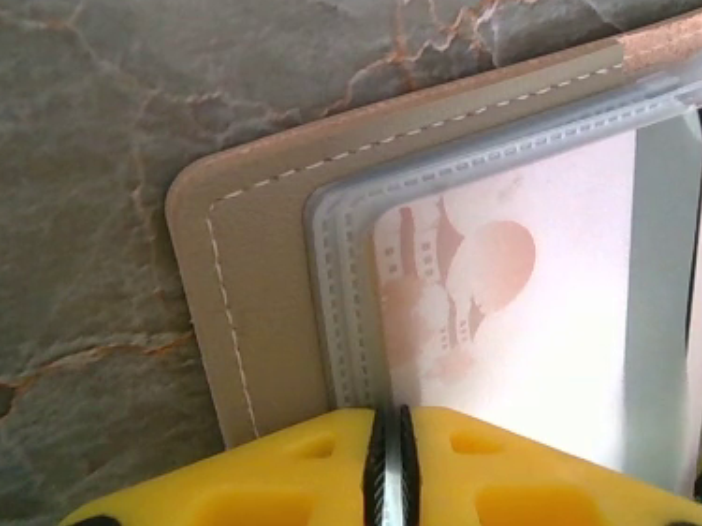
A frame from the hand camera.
1. Should the arm shift up or down, in the image from its camera, to be aimed at the pink card @ (541, 298)?
Up.
2. The pink card @ (541, 298) — left of the gripper or not? Write 1 for yes and 0 for no.
0
3. Guess how far the pink card @ (541, 298) is from the lens. Measure in inches.
Roughly 3.8 inches.
